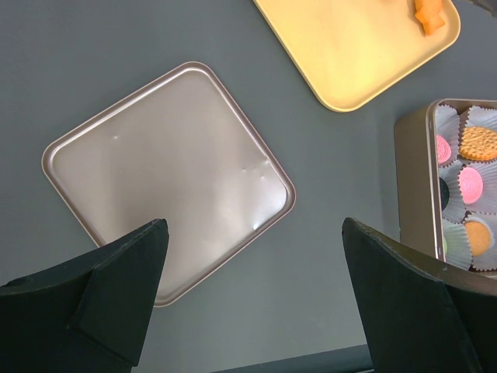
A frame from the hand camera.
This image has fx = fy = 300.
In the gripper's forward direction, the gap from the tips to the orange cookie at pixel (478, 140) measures 7.4 inches.
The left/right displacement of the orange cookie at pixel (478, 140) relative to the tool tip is 10.3 inches to the right.
